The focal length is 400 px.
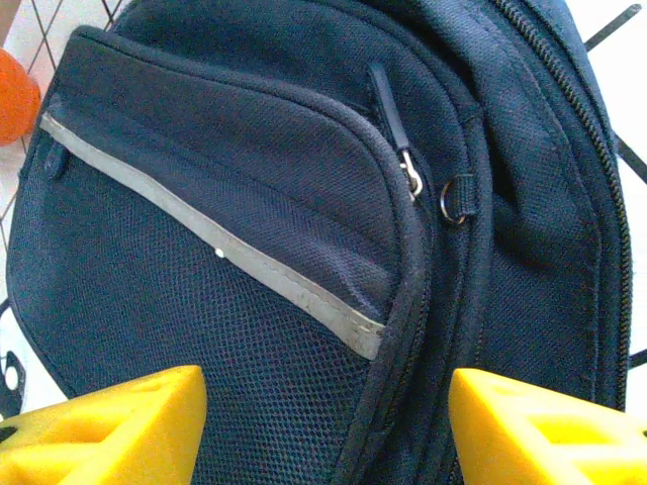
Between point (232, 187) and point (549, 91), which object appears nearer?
point (549, 91)

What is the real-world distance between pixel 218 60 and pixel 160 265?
0.086m

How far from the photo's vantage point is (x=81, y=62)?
18.7 cm

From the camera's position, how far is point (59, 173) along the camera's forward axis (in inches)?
7.92

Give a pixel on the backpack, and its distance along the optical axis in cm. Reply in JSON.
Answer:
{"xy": [253, 172], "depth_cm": 13.1}

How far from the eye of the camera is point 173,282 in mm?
143

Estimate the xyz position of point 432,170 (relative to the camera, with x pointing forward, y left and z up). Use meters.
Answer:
(0.118, -0.033, 0.022)

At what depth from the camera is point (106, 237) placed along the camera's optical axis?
171mm

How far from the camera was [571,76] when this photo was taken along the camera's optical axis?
0.106 m

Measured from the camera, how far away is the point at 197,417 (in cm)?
8.9

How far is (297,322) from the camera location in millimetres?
112

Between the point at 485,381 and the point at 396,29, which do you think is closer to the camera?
the point at 485,381

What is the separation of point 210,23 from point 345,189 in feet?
0.332

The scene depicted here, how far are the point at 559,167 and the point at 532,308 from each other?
0.043 m

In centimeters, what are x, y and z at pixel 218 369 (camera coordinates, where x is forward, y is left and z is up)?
(12.8, 3.3, -4.0)

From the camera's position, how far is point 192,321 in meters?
0.136

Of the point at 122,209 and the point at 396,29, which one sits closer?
the point at 396,29

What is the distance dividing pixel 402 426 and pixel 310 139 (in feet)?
0.282
